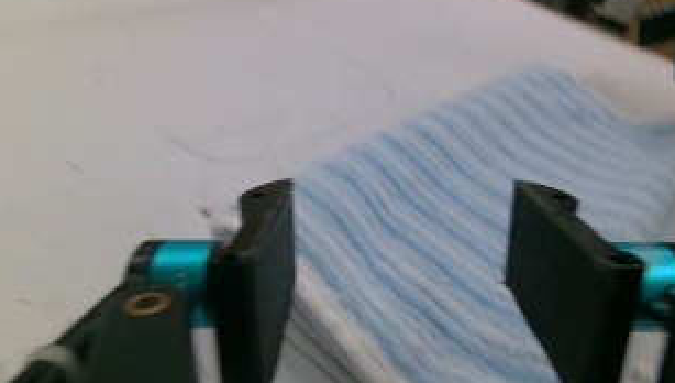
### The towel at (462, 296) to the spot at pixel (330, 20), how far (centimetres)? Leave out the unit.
27.7

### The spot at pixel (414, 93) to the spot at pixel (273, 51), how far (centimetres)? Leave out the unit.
9.6

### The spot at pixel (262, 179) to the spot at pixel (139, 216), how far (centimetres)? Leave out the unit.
5.3

